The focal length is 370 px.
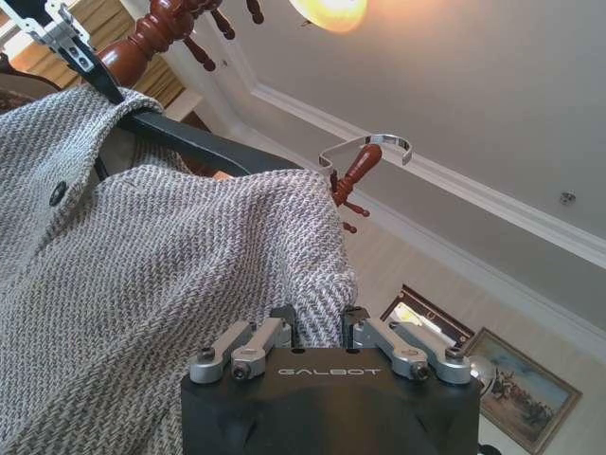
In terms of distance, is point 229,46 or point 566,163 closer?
point 566,163

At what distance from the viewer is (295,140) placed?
4500mm

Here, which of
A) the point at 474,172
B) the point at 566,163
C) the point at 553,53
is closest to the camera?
the point at 553,53

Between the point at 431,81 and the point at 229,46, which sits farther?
the point at 229,46

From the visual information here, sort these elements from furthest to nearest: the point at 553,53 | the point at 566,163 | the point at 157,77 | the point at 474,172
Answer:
the point at 157,77 → the point at 474,172 → the point at 566,163 → the point at 553,53

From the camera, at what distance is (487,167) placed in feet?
8.377

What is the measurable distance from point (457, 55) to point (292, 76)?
185.3 centimetres

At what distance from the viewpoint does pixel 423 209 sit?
11.382ft

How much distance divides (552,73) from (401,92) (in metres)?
1.022

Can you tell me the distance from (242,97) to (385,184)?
216.6 cm

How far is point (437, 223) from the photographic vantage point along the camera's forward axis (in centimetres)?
350.0

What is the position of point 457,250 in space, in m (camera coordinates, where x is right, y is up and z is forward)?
(1.570, -0.200, 3.656)

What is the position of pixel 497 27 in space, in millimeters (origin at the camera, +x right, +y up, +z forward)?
(928, 951, 1715)

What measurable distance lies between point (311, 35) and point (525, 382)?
3221 millimetres

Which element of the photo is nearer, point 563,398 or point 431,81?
point 431,81

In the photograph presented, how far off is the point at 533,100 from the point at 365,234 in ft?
7.770

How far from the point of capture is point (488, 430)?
290.2 cm

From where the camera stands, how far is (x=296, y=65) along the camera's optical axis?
3288mm

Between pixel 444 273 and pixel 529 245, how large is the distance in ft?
3.258

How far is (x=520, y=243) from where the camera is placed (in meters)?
2.761

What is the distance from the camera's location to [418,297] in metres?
3.526

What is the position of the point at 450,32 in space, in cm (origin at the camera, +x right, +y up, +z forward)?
(78.8, 103.0, 191.4)

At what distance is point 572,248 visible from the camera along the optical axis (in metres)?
2.411
